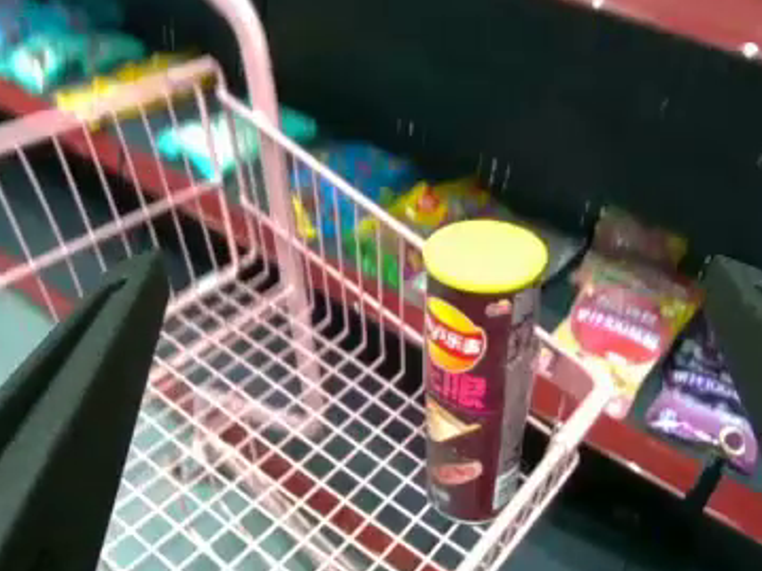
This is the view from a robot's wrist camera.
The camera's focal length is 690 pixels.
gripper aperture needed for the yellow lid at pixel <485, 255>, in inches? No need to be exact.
3 inches
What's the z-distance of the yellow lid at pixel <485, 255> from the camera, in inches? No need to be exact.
15 inches
